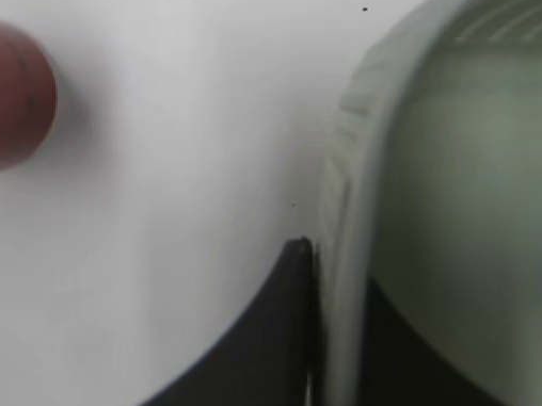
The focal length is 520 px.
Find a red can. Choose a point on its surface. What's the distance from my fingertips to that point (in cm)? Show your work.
Where the fingertips would meet: pixel (319, 294), depth ≈ 12.0 cm
Red can: pixel (10, 77), depth ≈ 15.8 cm
Ahead = object depth − fingertip depth = 15.8 − 12.0 = 3.8 cm
Right of the fingertips ≈ -9.1 cm
Down from the fingertips ≈ -5.4 cm
Straight-line distance = √(ahead² + right² + down²) = √(3.8² + (-9.1)² + (-5.4)²) = 11.2 cm
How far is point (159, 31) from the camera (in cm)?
18.7
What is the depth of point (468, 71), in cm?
17.4
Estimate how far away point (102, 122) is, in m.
0.189
